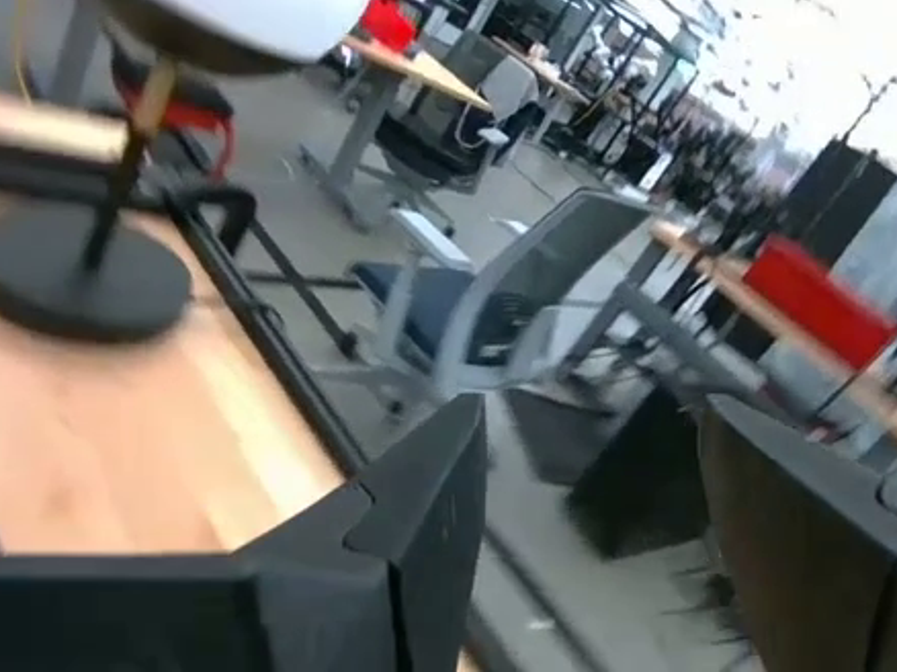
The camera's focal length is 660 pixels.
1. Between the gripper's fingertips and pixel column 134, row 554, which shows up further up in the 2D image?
the gripper's fingertips
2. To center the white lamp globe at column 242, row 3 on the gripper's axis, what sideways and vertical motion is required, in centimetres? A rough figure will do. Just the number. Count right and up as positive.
-18, 9
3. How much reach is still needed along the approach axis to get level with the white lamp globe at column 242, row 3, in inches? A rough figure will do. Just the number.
13
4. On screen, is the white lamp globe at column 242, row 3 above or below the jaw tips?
above
